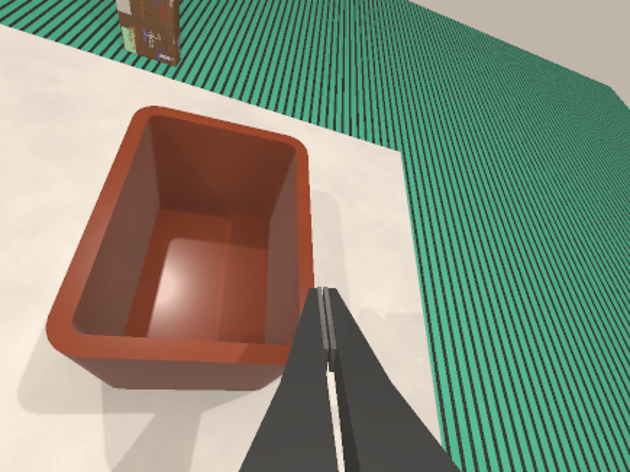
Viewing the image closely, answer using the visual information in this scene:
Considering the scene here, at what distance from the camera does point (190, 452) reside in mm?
161

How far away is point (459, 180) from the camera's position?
211.2 cm

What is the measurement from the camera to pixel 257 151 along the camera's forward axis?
0.644ft

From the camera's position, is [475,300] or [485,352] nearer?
[485,352]

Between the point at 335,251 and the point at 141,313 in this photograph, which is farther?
the point at 335,251

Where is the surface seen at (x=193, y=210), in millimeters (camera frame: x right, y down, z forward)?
(-94, -19, 236)

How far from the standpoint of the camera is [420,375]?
229mm

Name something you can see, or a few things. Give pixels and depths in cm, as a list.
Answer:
- bin (190, 258): 21.5 cm

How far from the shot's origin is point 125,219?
0.150 meters

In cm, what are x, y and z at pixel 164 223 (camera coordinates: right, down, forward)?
(-11.0, -0.9, 22.2)

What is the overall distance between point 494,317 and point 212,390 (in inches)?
66.89

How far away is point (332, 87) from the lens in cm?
222.5

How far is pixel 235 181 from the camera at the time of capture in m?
0.218

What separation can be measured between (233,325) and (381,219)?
0.173 meters

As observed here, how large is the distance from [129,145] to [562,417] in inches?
74.05

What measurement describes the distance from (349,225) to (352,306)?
7.8cm

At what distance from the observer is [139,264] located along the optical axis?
192mm
